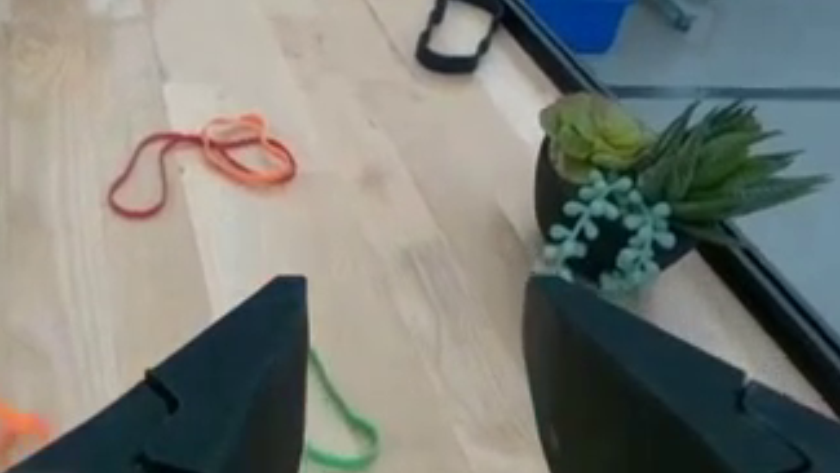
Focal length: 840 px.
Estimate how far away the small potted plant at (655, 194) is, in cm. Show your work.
Physical size ≈ 12.2 cm
Endpoints: (535, 188), (785, 202)
Apparent size = sqrt((785 - 535)^2 + (202 - 188)^2) = 250 px
Distance = focal length * physical size / apparent size = 840 * 12.2 / 250 = 41.0 cm
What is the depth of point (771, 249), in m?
1.935
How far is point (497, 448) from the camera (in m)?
0.365
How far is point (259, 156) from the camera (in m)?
0.504
